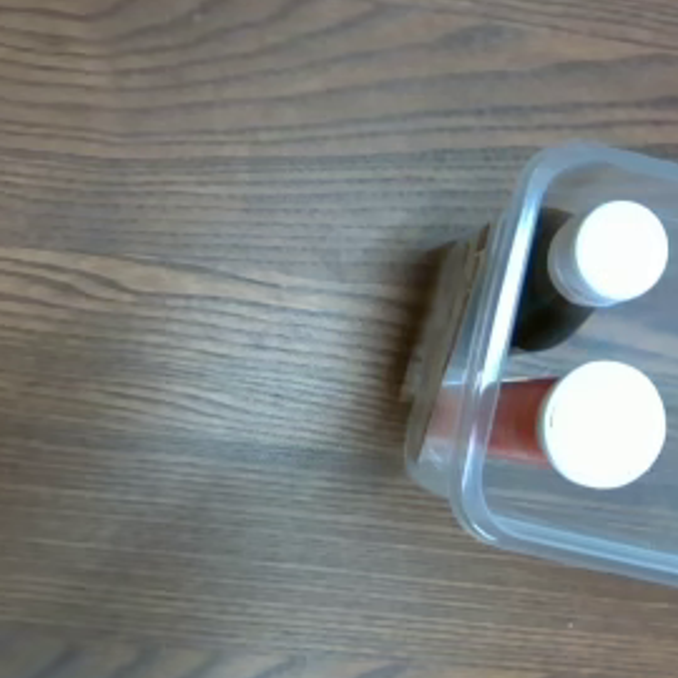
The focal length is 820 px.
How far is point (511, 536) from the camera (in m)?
0.270
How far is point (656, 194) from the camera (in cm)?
27.2
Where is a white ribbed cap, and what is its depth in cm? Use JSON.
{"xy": [611, 242], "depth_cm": 24.0}
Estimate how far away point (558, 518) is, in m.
0.367
